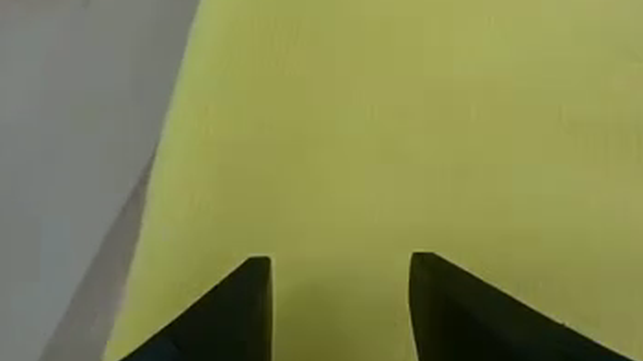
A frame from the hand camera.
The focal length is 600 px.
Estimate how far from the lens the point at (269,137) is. About 14.4 cm
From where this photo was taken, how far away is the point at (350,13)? About 15.3 cm
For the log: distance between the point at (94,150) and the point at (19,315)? About 4.5 cm
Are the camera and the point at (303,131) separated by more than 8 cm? Yes
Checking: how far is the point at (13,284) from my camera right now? About 14.3 cm
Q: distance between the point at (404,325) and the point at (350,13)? About 7.8 cm
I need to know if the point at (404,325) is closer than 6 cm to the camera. No
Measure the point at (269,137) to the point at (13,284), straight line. About 7.4 cm
